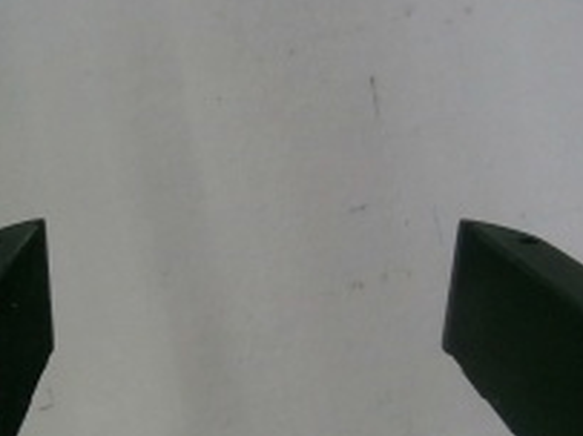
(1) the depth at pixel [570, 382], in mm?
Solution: It's about 82 mm away.
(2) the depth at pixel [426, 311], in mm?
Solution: It's about 236 mm away.
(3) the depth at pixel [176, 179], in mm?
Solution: It's about 211 mm away.
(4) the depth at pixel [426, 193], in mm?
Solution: It's about 233 mm away.
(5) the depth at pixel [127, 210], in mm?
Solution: It's about 207 mm away.
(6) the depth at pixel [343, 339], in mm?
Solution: It's about 229 mm away.
